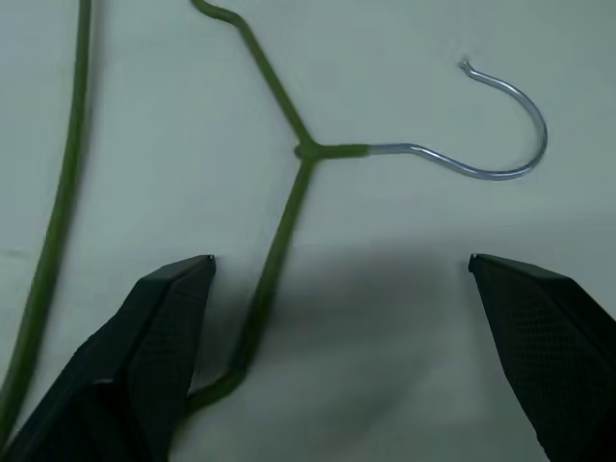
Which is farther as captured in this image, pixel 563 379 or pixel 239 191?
pixel 239 191

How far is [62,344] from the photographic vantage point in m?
0.09

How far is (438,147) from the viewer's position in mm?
124

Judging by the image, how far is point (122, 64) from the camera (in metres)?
0.13

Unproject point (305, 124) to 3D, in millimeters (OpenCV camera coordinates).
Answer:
(1, -34, 122)

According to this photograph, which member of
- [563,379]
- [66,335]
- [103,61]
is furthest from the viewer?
[103,61]

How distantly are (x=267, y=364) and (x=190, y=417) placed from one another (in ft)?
0.07

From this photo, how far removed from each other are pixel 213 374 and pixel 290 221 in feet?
0.15

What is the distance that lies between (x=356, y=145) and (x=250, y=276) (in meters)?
0.05

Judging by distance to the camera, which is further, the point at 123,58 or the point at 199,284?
the point at 123,58

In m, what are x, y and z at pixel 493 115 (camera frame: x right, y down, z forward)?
(0.067, -0.041, 0.132)

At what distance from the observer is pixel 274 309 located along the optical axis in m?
0.10

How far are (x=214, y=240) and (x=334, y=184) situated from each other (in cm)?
3.9

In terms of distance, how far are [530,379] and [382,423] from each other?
0.04 meters

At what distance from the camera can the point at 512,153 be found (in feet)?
0.42

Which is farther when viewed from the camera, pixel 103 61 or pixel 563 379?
pixel 103 61

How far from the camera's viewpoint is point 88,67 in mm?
125

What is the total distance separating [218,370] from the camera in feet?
0.31

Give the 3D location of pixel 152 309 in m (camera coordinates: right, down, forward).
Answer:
(-0.026, 0.014, 0.067)

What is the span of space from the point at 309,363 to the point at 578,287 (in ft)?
0.20

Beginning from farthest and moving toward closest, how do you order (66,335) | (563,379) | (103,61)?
(103,61) > (66,335) > (563,379)

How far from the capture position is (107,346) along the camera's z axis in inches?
2.41

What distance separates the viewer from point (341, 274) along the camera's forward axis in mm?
105
